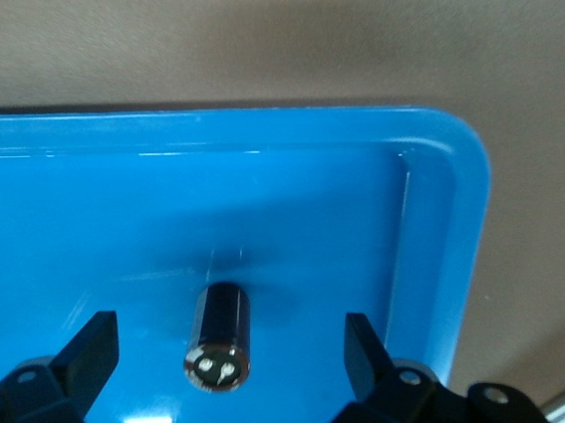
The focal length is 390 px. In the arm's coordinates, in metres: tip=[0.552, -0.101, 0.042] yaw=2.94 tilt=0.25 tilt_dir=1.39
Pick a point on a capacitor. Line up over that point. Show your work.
Capacitor: at (222, 337)
Going straight down, the gripper lands at: (235, 272)
Gap right in the picture ≈ -0.004 m
Gap up in the picture ≈ -0.009 m
Picture right, in the arm's axes = (cos(yaw), sin(yaw)) = (cos(2.94), sin(2.94)) = (-0.980, 0.200)
Picture up, in the arm's axes = (-sin(yaw), cos(yaw)) = (-0.200, -0.980)
Move = gap right × picture right + gap up × picture up = -0.004 × (-0.980, 0.200) + (-0.009) × (-0.200, -0.980) = (0.006, 0.008) m
Goal = tip + move = (0.552, -0.101) + (0.006, 0.008) = (0.558, -0.093) m
Length of the move = √(0.006² + 0.008²) = 0.010 m
Lined up before the move (within 0.02 m)? 0.010 < 0.02, so yes
